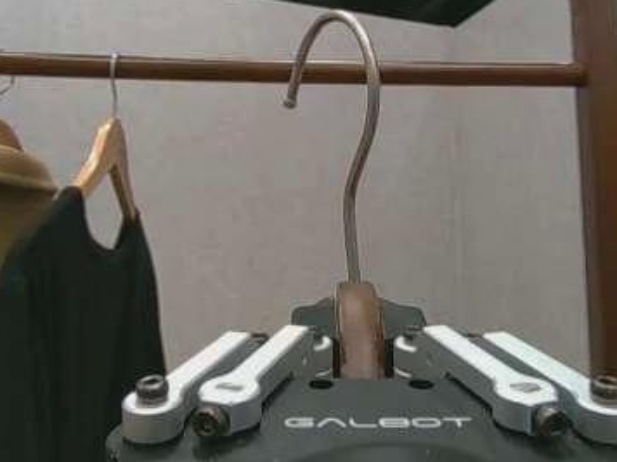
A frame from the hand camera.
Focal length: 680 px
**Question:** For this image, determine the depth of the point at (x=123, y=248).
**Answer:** Around 0.74 metres.

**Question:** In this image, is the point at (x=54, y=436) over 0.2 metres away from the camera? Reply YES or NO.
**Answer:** YES.

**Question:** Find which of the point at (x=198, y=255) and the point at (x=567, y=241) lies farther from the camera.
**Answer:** The point at (x=198, y=255).

